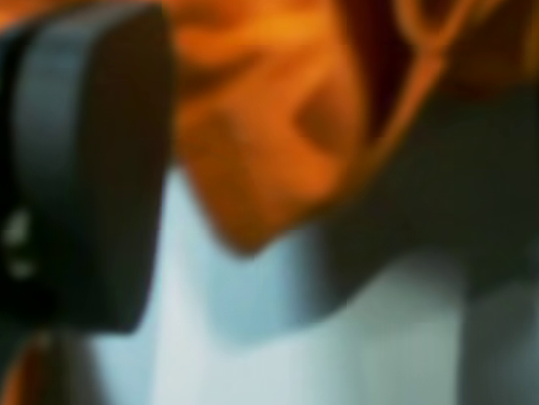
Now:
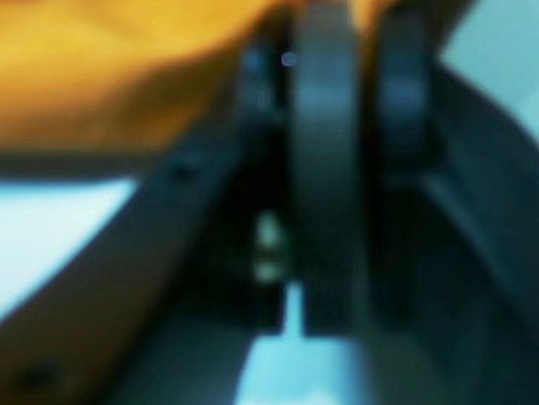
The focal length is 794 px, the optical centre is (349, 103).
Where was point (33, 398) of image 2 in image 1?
on the gripper
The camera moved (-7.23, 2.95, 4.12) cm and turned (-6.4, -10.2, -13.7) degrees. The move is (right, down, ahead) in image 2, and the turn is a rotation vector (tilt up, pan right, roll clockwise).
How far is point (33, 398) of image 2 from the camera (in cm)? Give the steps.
Same point in image 1: it moves with the camera, so can't triangulate
Depth ≈ 5.4 cm
